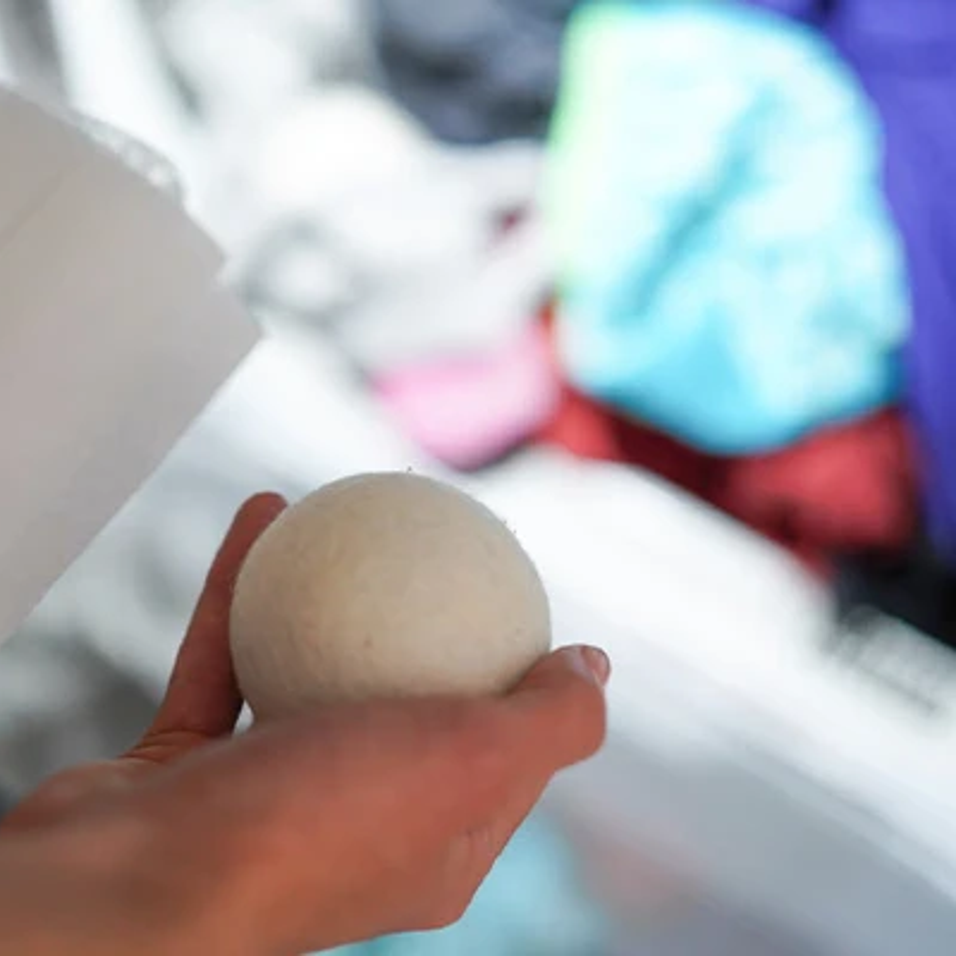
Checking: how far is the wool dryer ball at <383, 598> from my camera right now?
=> 0.520 metres
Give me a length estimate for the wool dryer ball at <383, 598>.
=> 0.069 metres
